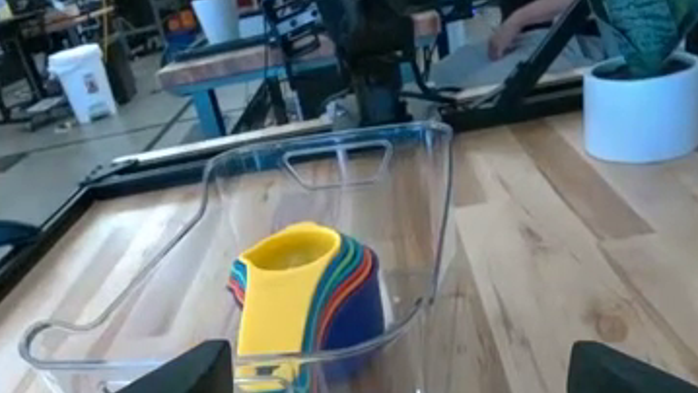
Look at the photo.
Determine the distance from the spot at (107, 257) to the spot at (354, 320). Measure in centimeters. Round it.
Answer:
Roughly 36 cm.
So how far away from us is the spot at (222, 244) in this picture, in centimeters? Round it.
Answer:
I'd estimate 58 cm.
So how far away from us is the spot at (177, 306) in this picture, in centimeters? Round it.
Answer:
Roughly 49 cm.
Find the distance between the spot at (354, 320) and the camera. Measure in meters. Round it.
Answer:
The depth is 0.33 m.
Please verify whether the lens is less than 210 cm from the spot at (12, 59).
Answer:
no
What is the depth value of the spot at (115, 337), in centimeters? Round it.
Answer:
The depth is 46 cm.
